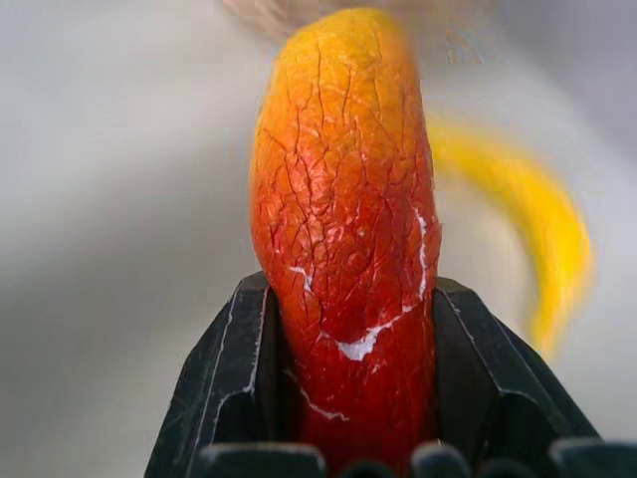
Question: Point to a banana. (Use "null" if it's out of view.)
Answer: [528, 223]

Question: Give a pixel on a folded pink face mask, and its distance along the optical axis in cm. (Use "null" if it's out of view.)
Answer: null

